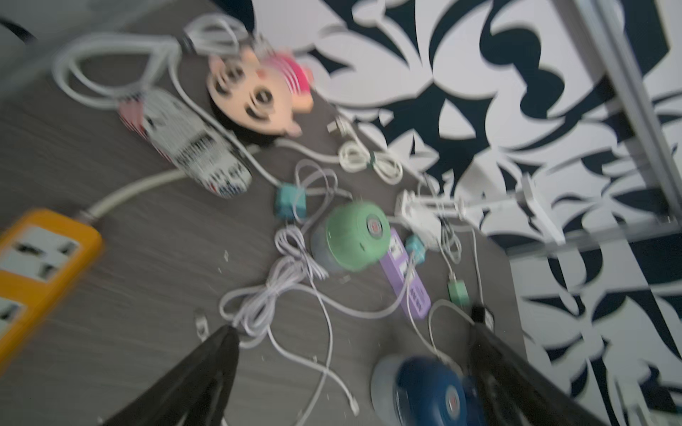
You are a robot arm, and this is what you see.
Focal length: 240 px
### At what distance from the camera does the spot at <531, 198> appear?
It's about 414 millimetres away.

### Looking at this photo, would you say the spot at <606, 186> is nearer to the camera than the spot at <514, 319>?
Yes

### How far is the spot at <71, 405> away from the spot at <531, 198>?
I get 609 millimetres.

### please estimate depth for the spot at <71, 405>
It's 194 millimetres away.

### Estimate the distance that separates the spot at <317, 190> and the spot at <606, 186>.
Best guess: 755 millimetres.

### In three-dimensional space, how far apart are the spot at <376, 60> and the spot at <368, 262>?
Straight line: 383 millimetres.

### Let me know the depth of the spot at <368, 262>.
Its depth is about 319 millimetres.

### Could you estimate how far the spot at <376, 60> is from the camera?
Approximately 483 millimetres.

